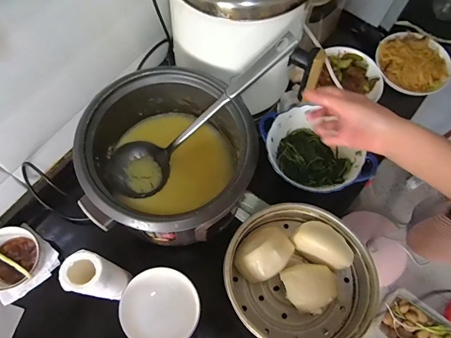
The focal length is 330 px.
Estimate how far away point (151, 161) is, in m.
0.526
